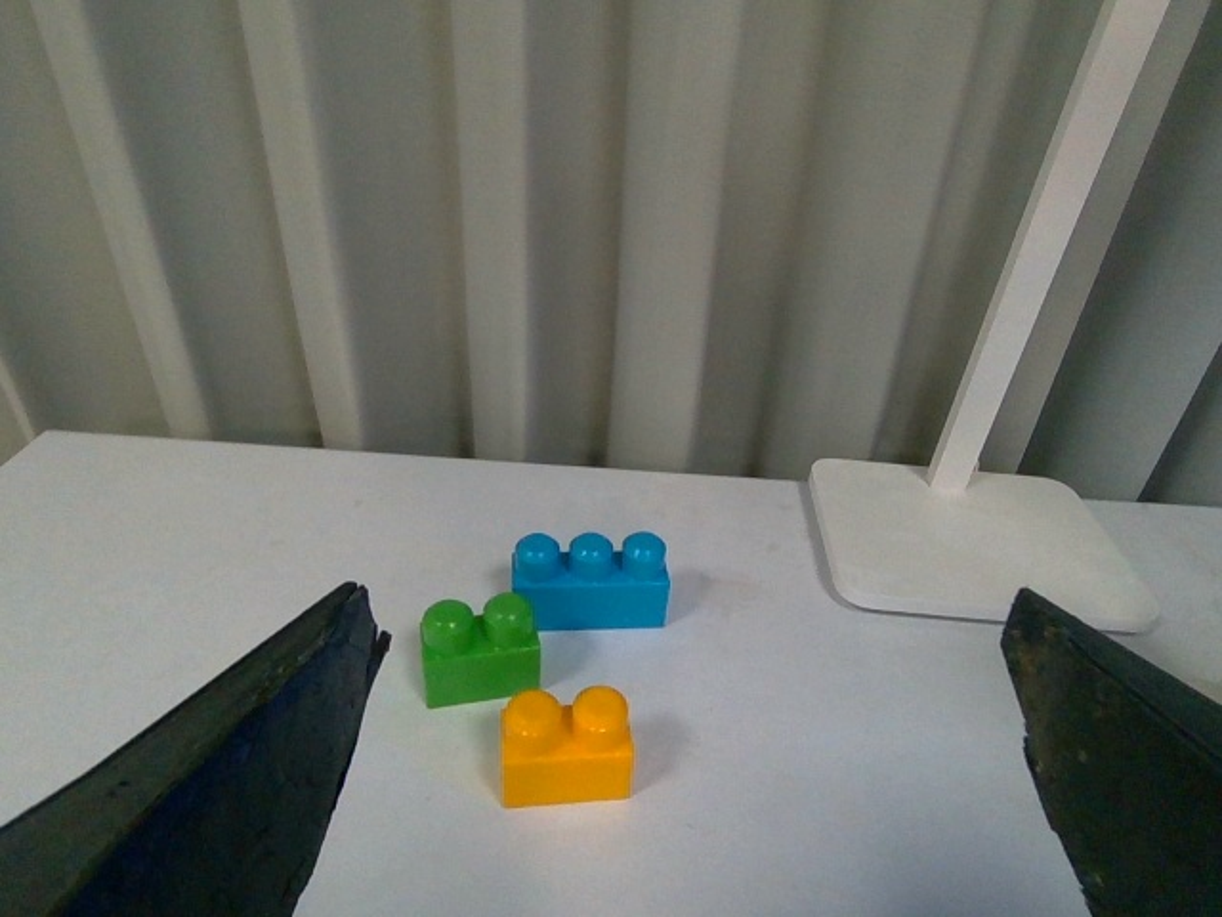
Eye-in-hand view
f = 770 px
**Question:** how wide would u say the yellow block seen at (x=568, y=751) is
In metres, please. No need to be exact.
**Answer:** 0.06 metres

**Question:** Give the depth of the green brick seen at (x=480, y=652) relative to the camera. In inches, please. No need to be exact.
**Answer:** 16 inches

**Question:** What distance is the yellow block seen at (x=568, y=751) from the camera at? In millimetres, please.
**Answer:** 367 millimetres

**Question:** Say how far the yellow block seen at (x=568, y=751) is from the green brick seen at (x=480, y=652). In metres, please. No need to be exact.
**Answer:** 0.08 metres

